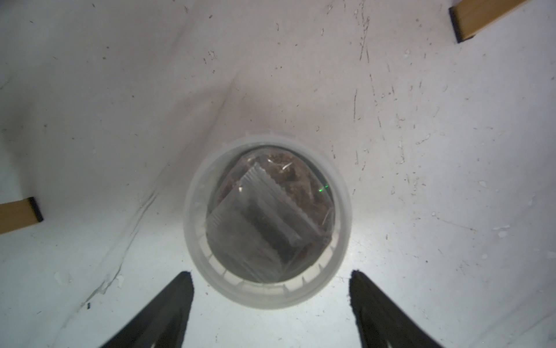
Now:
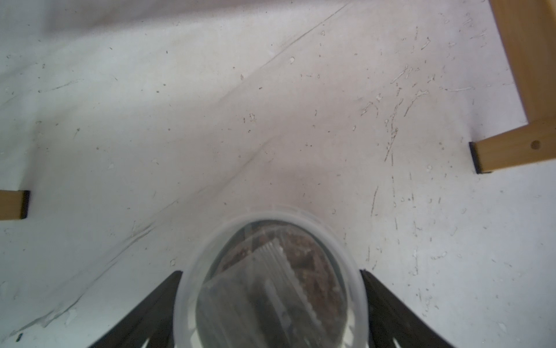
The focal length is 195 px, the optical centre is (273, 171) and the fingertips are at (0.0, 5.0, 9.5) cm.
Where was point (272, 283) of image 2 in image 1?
[264, 201]
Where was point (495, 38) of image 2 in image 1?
out of view
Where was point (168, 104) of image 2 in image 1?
[121, 69]
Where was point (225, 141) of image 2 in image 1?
[192, 90]
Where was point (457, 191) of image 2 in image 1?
[437, 69]
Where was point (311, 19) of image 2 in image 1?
out of view
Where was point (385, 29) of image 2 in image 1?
out of view
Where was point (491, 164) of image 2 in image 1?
[472, 26]
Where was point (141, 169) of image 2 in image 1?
[123, 145]
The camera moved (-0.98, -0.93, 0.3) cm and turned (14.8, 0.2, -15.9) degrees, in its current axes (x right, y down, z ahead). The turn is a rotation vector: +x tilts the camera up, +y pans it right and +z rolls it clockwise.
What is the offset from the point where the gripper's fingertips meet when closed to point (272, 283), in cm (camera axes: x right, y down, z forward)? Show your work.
Match in image 1: (264, 201)
Lens distortion: small, but non-square pixels can throw off triangulation
Estimated depth ≈ 7.3 cm
Right of the camera ≈ 0.0 cm
Down from the camera ≈ 4.0 cm
Offset = (right, down, depth) - fingertips = (0.0, 4.0, 7.3) - (0.0, 5.0, 9.5) = (0.0, -1.0, -2.2) cm
Would closing now pinch that exact spot? no
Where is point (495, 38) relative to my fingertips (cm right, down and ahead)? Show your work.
Match in image 1: out of view, so can't triangulate
Estimated depth ≈ 14.9 cm
Right of the camera ≈ 17.0 cm
Down from the camera ≈ -9.5 cm
Offset = (right, down, depth) - fingertips = (17.0, -9.5, 14.9) - (0.0, 5.0, 9.5) = (17.0, -14.5, 5.4) cm
Would closing now pinch that exact spot? no
